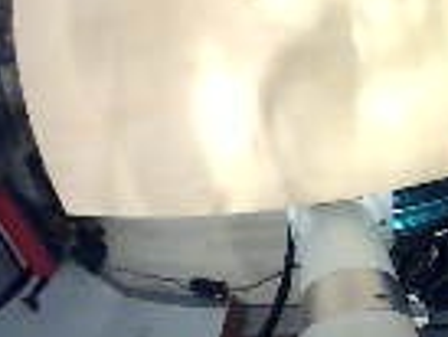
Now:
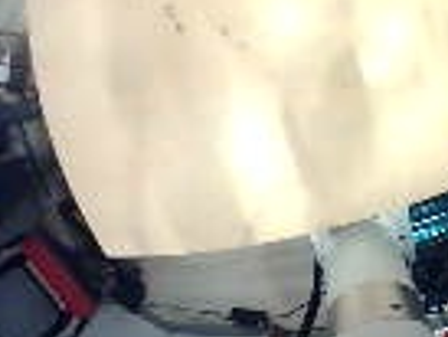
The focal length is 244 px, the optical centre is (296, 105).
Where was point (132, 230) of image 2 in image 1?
[98, 186]
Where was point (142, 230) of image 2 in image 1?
[108, 187]
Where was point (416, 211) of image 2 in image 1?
[399, 197]
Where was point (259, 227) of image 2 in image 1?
[235, 196]
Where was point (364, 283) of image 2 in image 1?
[344, 267]
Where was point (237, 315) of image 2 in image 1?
[198, 286]
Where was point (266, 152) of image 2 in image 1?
[253, 112]
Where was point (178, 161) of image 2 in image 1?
[154, 112]
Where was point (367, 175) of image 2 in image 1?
[357, 151]
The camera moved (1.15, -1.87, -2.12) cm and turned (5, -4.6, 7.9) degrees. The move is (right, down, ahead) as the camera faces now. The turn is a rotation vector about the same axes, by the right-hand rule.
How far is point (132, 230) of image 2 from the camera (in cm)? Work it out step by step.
Match in image 1: (98, 186)
Lens distortion: too large to triangulate
Depth by eye ≈ 29.8 cm
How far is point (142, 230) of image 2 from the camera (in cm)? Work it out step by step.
Match in image 1: (108, 187)
Lens distortion: too large to triangulate
Depth by eye ≈ 29.5 cm
